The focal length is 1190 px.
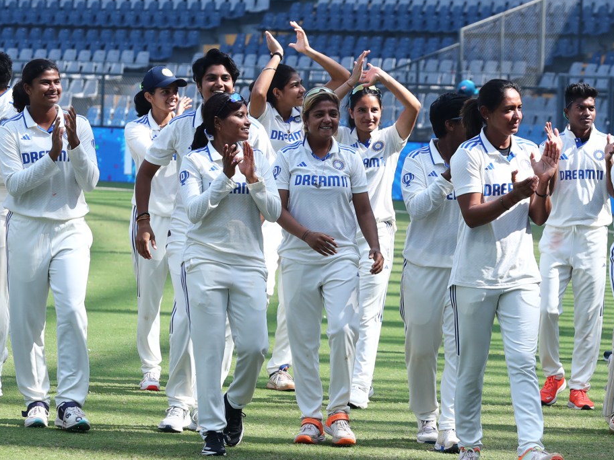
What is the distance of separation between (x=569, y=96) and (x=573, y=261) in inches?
41.0

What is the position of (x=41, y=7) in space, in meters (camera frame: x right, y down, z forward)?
(-8.11, -6.81, 36.52)

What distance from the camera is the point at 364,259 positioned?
738cm

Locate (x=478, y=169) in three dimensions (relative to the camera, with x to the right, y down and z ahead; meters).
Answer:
(0.78, -0.27, 5.43)

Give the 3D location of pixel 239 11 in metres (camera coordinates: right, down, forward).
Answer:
(-1.96, -6.36, 34.66)

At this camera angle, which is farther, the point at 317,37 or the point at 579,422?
the point at 317,37

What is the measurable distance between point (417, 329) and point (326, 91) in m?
1.32

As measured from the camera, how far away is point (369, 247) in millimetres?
6911

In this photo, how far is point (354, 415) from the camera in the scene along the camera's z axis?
22.9 feet

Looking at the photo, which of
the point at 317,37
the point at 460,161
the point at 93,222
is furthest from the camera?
the point at 317,37

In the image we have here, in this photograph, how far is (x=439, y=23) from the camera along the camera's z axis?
30.6m

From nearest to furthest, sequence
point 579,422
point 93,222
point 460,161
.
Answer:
point 460,161 → point 579,422 → point 93,222

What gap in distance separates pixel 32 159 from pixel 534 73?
19.7m

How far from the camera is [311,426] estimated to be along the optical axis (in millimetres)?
6177

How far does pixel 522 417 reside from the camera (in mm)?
5367

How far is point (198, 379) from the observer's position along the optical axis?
592cm

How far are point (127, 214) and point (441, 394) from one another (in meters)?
13.1

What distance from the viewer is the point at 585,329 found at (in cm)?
741

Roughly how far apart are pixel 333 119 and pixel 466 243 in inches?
42.8

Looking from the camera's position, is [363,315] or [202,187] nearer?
[202,187]

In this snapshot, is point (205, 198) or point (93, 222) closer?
point (205, 198)

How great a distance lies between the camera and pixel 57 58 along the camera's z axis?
33865 millimetres

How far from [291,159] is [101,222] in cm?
1153
